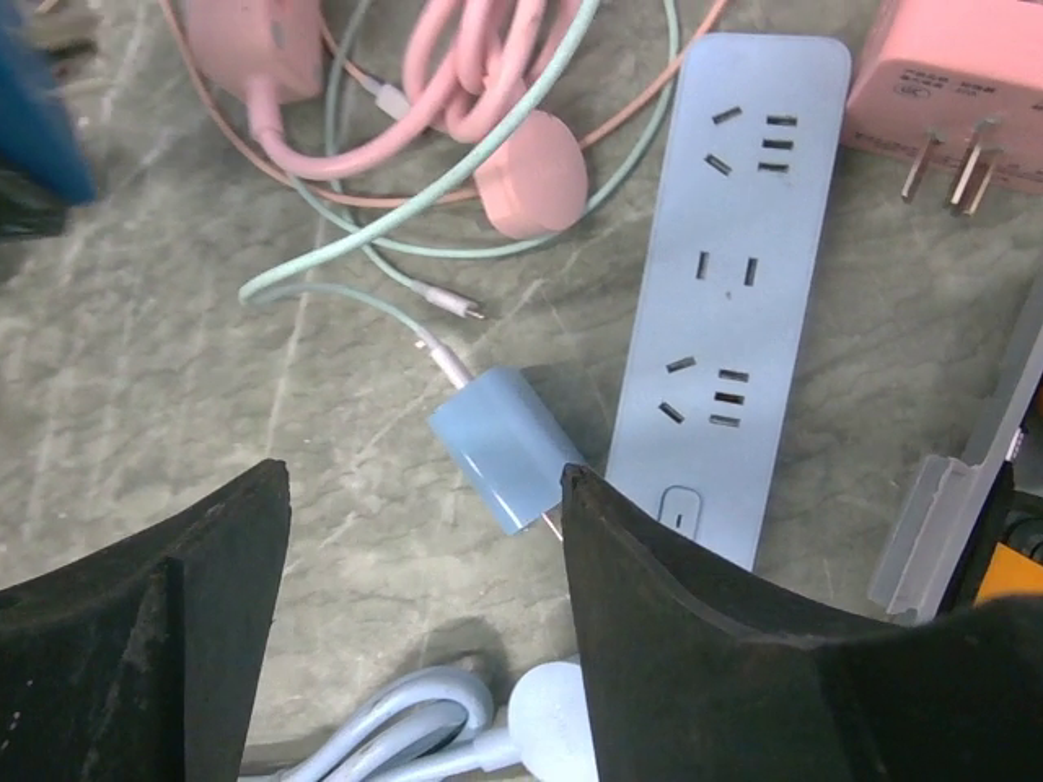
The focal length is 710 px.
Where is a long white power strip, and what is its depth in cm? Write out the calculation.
Location: (765, 82)
Opposite edges: (644, 276), (805, 306)
Size in the image = sqrt((805 - 644)^2 + (306 - 276)^2) = 164 px
Physical size: about 4.3 cm
Distance = focal length * physical size / size in the image = 710 * 4.3 / 164 = 18.6 cm
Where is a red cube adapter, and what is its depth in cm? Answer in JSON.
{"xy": [991, 82], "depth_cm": 15.1}
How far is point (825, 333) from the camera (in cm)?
21.2
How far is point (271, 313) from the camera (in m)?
0.266
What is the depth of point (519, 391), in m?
0.205
